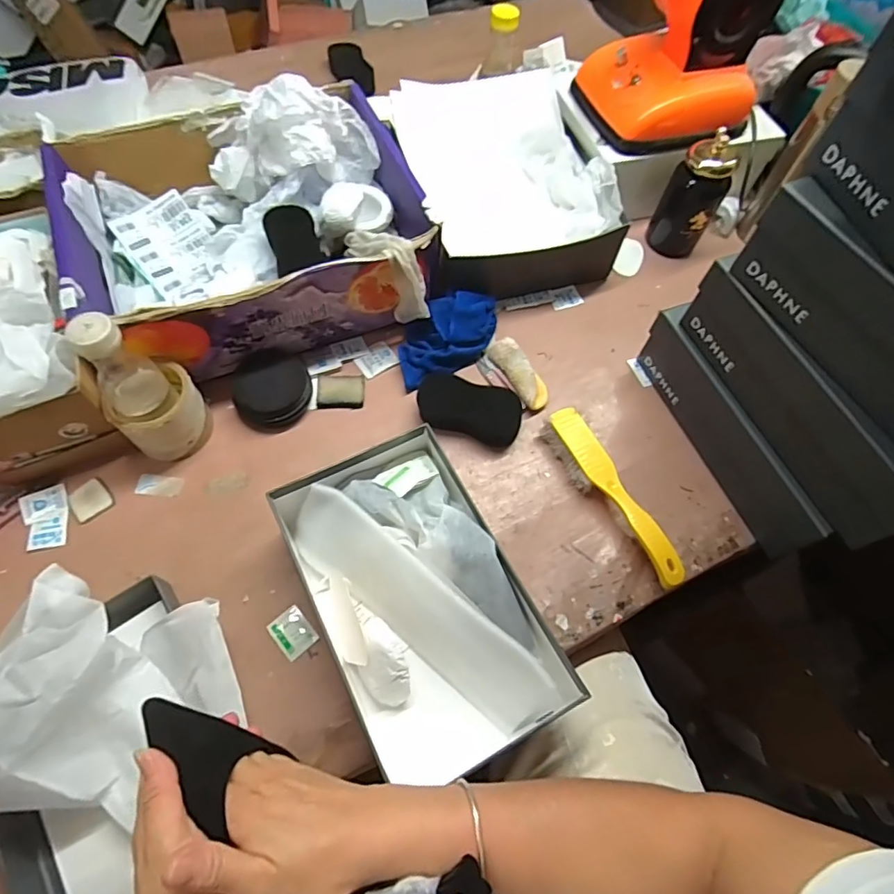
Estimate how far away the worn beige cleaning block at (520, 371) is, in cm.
68.1
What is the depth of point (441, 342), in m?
0.66
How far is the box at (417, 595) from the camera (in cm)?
51.3
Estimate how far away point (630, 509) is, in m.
0.57
